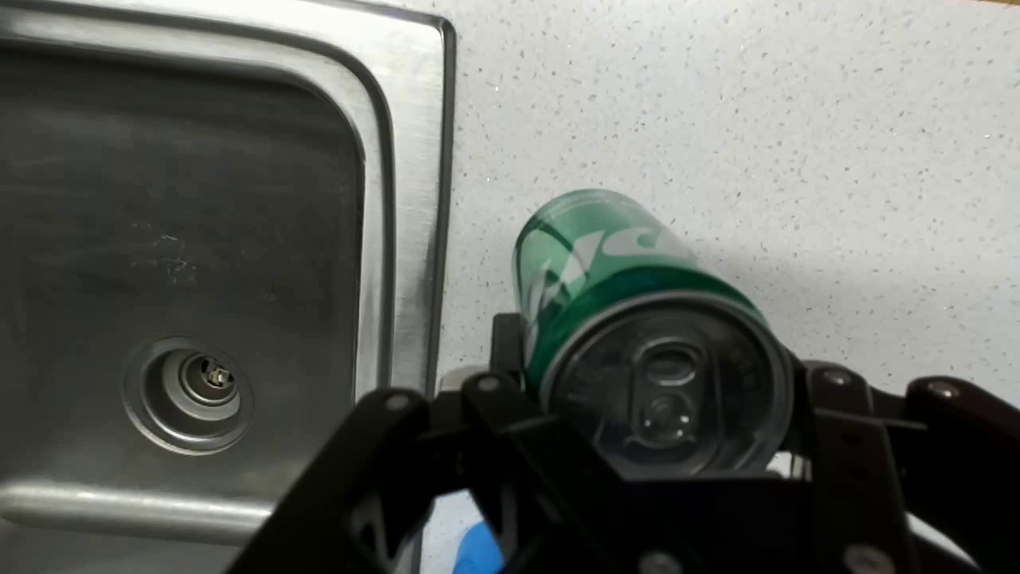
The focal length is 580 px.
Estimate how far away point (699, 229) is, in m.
0.340
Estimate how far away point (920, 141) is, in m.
0.328
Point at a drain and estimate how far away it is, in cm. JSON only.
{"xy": [186, 385], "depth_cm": 51.5}
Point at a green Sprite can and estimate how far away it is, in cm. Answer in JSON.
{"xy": [657, 359], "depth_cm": 12.8}
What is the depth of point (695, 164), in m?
0.330
